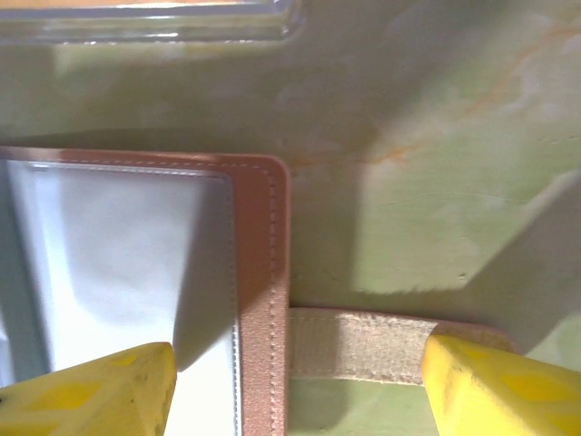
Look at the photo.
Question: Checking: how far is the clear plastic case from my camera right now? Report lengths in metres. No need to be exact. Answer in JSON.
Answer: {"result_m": 0.09}

